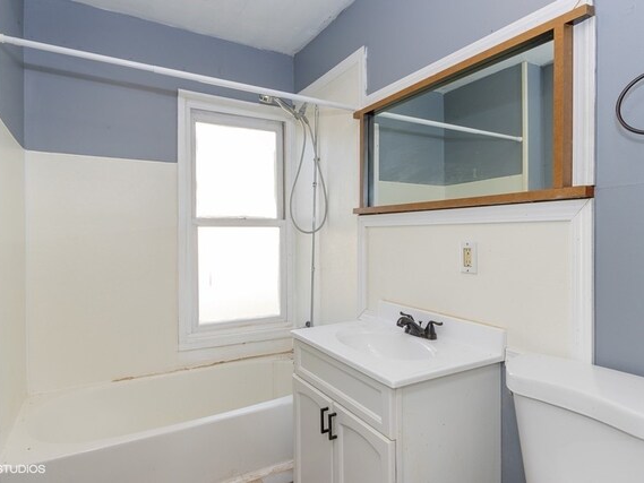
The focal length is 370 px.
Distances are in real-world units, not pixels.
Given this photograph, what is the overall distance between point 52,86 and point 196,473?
202cm

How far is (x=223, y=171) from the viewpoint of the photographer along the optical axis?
238 cm

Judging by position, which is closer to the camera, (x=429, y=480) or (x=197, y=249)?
(x=429, y=480)

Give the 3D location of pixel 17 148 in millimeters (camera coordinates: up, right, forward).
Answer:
(431, -1415, 1655)

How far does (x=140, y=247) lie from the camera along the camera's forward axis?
209cm

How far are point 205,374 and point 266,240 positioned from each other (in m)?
0.94

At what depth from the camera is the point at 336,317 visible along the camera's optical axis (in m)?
2.11

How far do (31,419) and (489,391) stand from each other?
1968 millimetres

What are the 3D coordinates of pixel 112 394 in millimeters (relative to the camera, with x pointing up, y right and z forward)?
(-839, -1152, 1974)

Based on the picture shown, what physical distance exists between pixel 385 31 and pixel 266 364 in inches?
79.5

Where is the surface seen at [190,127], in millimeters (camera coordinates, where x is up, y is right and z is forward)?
(703, -809, 2226)

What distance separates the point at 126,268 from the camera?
2048 millimetres

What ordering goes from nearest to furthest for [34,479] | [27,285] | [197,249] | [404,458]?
[404,458], [34,479], [27,285], [197,249]

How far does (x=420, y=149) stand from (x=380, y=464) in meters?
1.25

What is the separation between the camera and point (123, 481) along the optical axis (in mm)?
1440

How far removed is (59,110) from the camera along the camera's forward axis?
1871 millimetres

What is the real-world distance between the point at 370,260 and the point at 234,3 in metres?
1.53

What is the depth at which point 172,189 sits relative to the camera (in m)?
2.16

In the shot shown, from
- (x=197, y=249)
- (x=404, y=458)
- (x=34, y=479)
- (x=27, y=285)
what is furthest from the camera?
(x=197, y=249)

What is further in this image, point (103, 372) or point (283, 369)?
point (283, 369)

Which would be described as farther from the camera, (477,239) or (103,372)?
(103,372)

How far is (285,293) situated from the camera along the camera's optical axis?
258cm

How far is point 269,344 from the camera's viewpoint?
251 centimetres
